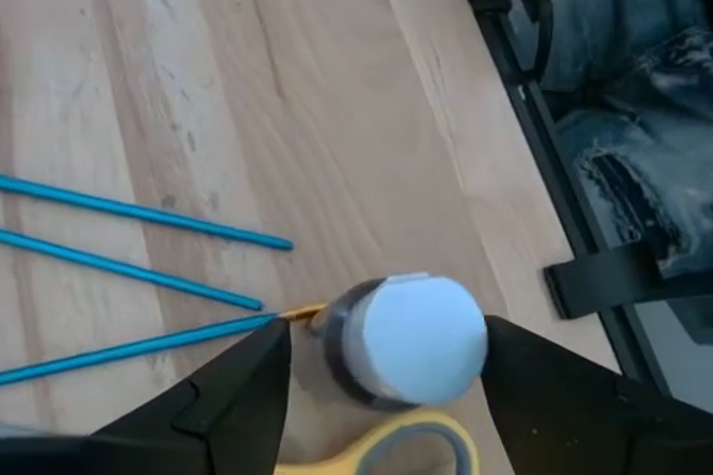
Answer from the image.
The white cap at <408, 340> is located 15 mm from the end effector's fingertips.
